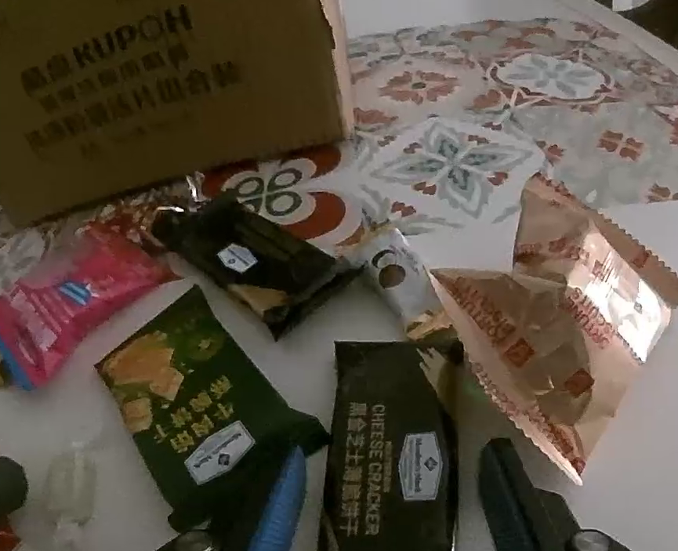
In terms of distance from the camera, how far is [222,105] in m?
0.225

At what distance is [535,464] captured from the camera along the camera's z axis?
0.379 feet

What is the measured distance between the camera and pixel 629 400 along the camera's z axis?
0.121m

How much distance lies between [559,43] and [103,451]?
15.57 inches

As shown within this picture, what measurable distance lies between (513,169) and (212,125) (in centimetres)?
14.9

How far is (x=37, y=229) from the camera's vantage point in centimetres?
27.3

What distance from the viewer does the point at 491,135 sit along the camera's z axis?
9.22 inches

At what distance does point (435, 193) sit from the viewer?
0.207 metres

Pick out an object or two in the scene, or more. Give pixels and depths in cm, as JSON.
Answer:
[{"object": "small white packet", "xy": [401, 283], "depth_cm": 15.9}, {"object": "gold foil bag", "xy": [558, 330], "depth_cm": 10.8}, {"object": "black cheese cracker pack", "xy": [389, 494], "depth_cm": 11.0}]

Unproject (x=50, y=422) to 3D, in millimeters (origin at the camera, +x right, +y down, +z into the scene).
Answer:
(-116, 54, 160)

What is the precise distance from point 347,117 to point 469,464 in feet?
0.594

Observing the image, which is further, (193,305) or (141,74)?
(141,74)

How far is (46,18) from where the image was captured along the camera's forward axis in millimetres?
179

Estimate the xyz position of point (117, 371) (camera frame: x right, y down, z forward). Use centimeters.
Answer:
(-8.0, 3.2, 15.7)

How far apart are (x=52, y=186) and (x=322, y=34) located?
0.179 meters

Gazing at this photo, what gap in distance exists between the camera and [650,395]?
0.120 meters

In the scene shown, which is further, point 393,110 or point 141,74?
point 393,110

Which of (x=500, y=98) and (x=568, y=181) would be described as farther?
(x=500, y=98)
